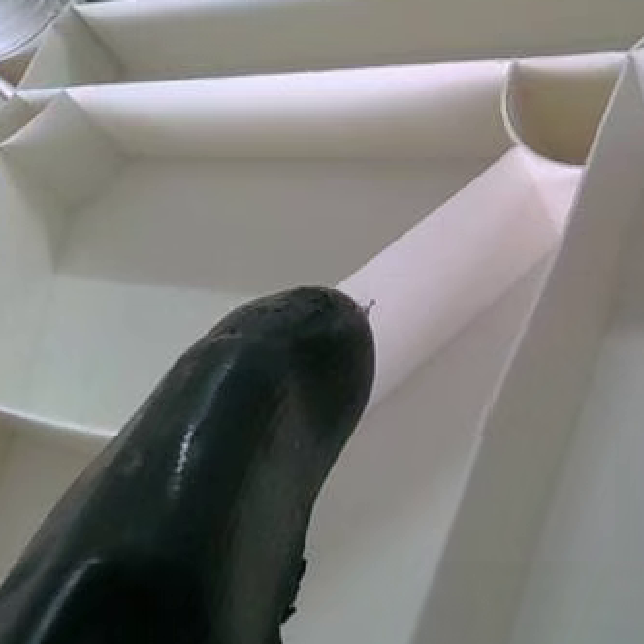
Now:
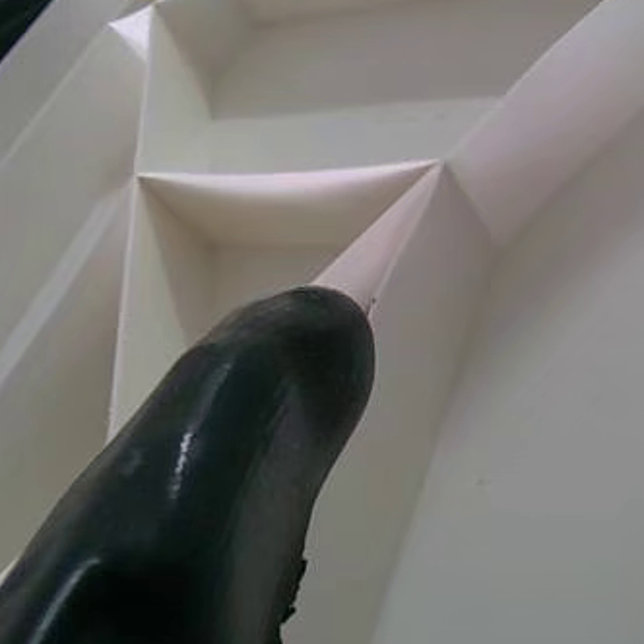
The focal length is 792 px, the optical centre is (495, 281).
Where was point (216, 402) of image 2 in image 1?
on the gripper
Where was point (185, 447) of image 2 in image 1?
on the gripper
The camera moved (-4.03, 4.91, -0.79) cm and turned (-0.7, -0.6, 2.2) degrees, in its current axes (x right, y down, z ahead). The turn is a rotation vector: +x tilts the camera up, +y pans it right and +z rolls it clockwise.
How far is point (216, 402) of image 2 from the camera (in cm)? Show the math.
Same point in image 1: it moves with the camera, so can't triangulate
Estimated depth ≈ 6.8 cm
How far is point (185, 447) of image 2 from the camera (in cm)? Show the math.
Same point in image 1: it moves with the camera, so can't triangulate
Estimated depth ≈ 6.3 cm
